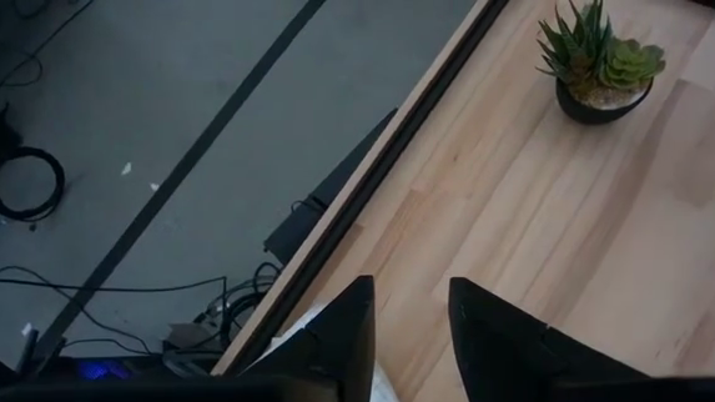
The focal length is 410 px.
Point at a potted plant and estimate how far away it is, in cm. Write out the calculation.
Location: (604, 68)
Endpoints: (540, 21), (639, 102)
Span in pixels = √((639 - 540)² + (102 - 21)²) = 128 px
Real span ≈ 14.3 cm
Depth = focal length × real span / span in pixels = 410 × 14.3 / 128 = 45.8 cm
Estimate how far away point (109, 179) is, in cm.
168.3
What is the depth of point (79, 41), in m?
1.961
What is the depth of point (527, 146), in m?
0.517
